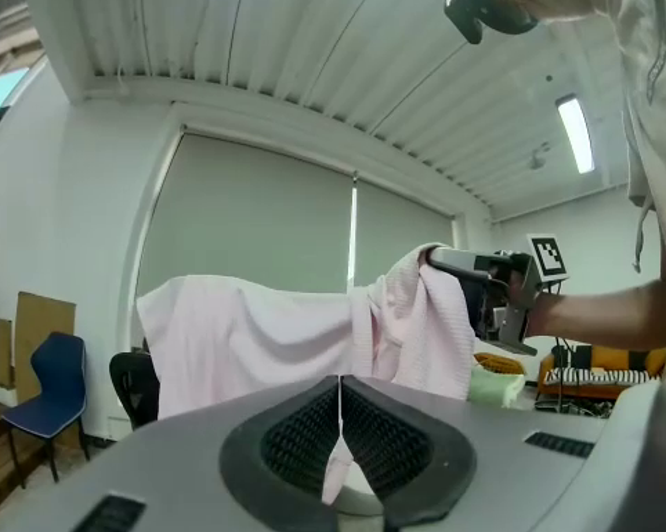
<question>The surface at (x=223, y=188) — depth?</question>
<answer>1599 millimetres.</answer>
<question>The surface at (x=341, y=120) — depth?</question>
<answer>1861 millimetres.</answer>
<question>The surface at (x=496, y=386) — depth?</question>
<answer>1141 millimetres.</answer>
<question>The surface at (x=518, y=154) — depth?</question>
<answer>1794 millimetres.</answer>
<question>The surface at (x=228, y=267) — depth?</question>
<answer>1538 millimetres.</answer>
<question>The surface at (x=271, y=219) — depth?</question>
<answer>1746 millimetres.</answer>
